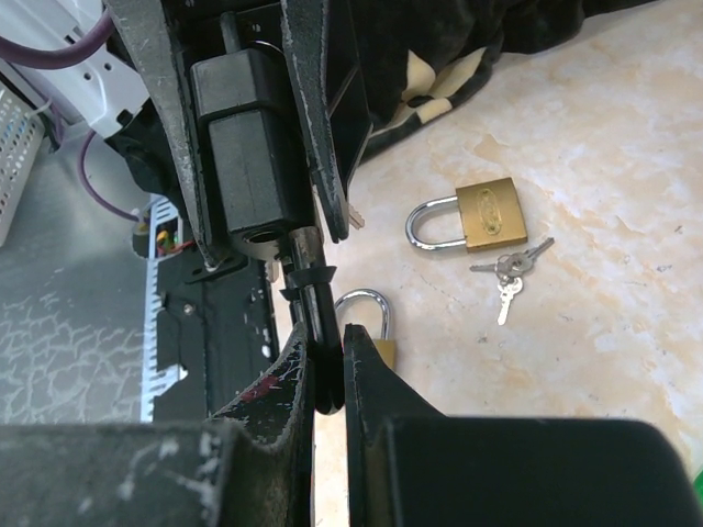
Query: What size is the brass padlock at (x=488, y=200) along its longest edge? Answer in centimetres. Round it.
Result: around 10 centimetres
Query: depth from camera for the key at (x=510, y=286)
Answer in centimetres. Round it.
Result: around 38 centimetres
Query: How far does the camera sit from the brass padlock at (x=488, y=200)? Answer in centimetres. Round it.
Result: around 41 centimetres
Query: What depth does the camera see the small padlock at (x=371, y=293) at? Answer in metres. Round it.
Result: around 0.41 metres
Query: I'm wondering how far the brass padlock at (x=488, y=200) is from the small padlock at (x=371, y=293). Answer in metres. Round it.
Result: around 0.13 metres
